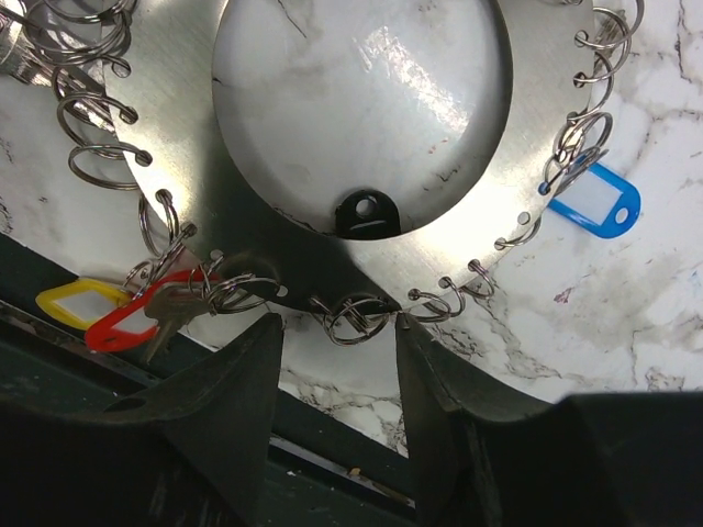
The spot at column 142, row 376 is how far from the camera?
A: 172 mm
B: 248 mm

A

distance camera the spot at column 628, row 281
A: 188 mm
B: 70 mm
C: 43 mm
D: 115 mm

A

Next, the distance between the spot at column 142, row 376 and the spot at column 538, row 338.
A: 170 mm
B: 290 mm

A

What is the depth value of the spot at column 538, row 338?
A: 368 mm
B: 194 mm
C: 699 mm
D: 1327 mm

B

